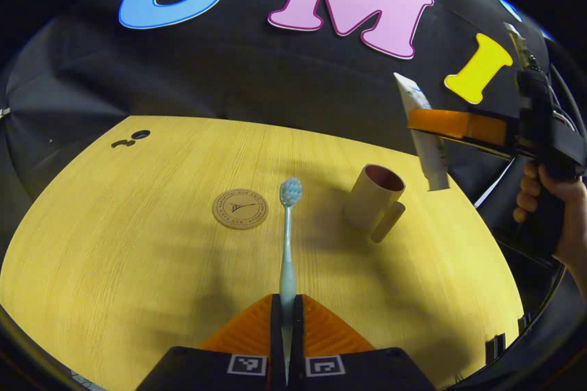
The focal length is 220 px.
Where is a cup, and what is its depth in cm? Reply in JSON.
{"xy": [373, 197], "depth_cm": 31.4}
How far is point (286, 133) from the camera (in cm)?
58.8
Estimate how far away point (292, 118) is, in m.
0.572
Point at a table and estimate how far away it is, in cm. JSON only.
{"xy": [124, 259], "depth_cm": 22.4}
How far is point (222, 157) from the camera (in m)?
0.443
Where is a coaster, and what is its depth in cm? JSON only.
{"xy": [239, 208], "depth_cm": 34.3}
